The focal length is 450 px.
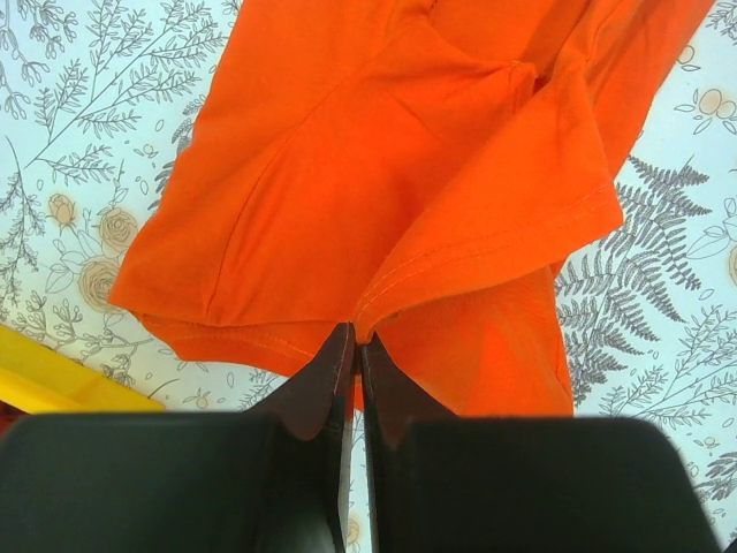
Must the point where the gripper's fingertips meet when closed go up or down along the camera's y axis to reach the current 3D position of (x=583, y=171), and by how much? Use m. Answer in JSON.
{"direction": "up", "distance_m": 0.067}

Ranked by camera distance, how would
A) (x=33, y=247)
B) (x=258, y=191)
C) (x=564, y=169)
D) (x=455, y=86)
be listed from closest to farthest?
1. (x=564, y=169)
2. (x=455, y=86)
3. (x=258, y=191)
4. (x=33, y=247)

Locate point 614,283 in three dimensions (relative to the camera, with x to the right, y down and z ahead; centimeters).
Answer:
(15.5, 0.2, 27.2)

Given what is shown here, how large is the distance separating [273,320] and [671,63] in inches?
10.49

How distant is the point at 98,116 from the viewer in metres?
0.27

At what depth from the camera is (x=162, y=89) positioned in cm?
26.6

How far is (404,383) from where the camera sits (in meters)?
0.10

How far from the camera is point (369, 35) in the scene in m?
0.24

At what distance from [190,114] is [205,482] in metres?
0.28

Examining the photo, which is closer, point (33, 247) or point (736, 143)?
point (736, 143)

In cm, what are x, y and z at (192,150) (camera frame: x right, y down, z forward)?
(-9.7, -7.6, 26.2)

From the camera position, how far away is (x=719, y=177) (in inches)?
9.92

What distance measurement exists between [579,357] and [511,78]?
0.17 meters

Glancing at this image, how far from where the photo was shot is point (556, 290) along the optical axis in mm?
276

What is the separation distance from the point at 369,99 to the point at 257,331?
15.6 centimetres

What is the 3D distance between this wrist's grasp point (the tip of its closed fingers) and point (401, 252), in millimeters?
35

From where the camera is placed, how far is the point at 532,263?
0.590 feet

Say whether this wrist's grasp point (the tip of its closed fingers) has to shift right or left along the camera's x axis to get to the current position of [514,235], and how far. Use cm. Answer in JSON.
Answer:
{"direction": "right", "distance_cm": 6.4}

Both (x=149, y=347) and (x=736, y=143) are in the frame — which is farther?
(x=149, y=347)

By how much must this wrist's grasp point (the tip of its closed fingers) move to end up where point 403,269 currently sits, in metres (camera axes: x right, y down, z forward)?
(0.017, -0.022, 0.007)

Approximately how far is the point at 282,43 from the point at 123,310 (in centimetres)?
20.0

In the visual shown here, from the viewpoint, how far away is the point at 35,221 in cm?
29.4

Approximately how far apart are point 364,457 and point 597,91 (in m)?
0.27

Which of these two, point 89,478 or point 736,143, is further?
point 736,143

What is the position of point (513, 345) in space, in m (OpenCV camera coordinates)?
(0.079, 0.033, 0.233)

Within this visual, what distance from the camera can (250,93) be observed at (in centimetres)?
25.4

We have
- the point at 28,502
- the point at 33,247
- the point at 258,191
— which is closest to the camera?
the point at 28,502
